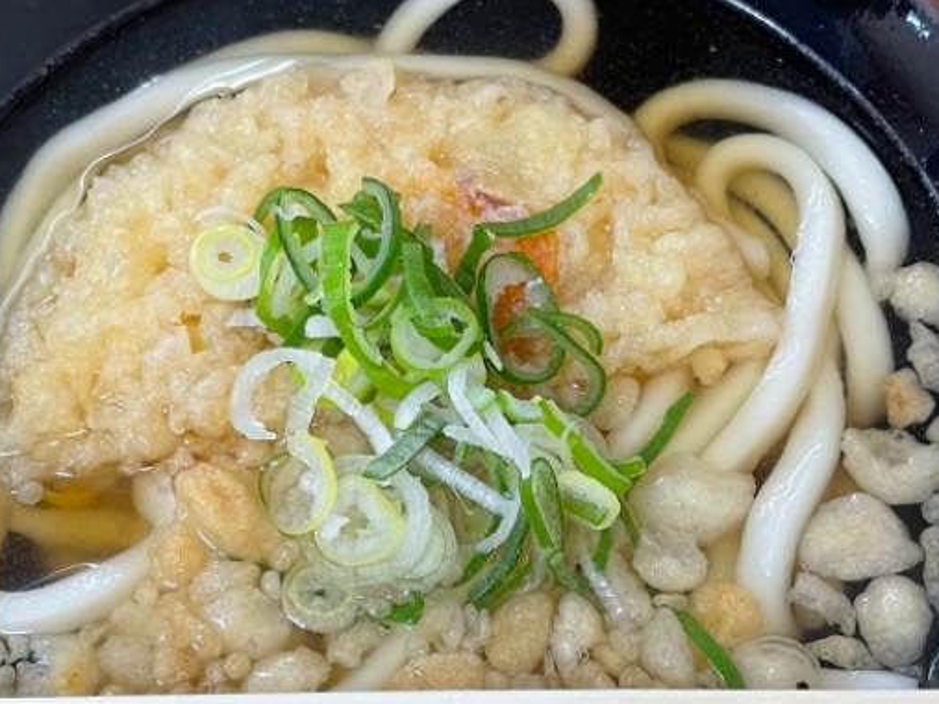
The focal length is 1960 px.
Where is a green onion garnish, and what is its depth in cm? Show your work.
Position in the image: (423, 404)
Endpoints: (284, 188), (534, 582)
Span in the image = sqrt((534 - 284)^2 + (582 - 188)^2) = 467 px
Actual span: about 6.6 cm
Depth = focal length * actual span / span in the image = 1960 * 6.6 / 467 = 27.7 cm
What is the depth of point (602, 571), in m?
0.277
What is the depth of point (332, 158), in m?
0.302
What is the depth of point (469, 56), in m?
0.323
